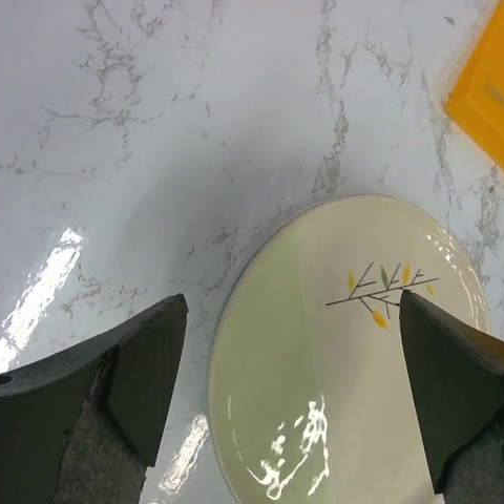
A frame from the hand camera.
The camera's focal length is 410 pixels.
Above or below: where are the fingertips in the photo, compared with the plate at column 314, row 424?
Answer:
In the photo, the fingertips are above the plate at column 314, row 424.
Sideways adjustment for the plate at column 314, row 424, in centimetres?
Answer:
Estimate: 1.3 cm to the right.
